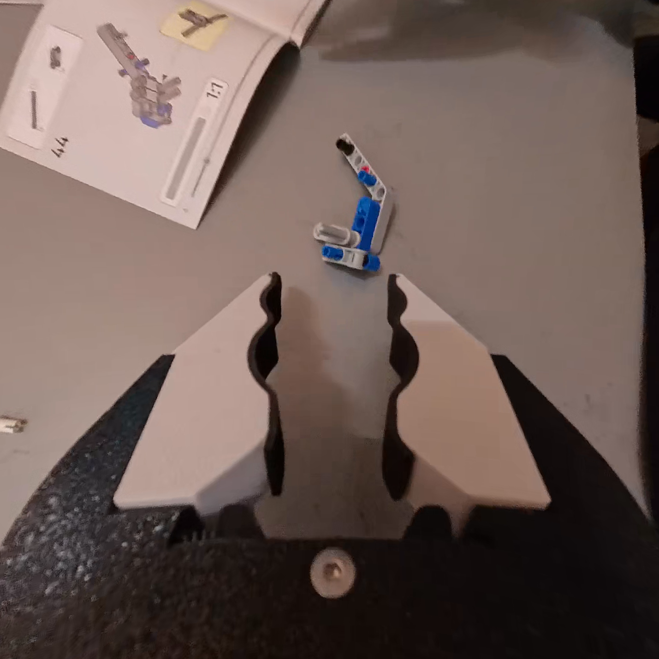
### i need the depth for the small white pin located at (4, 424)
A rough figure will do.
0.14 meters

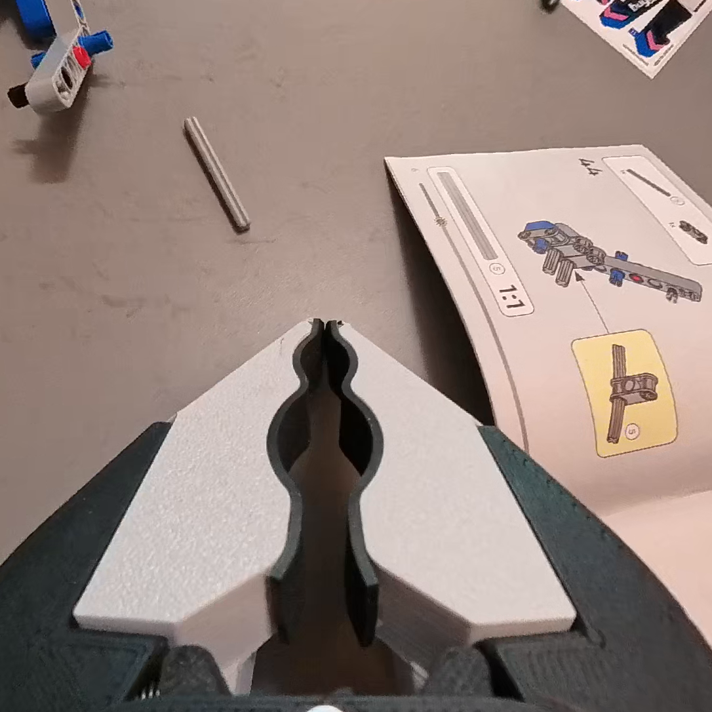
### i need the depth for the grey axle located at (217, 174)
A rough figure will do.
0.16 meters

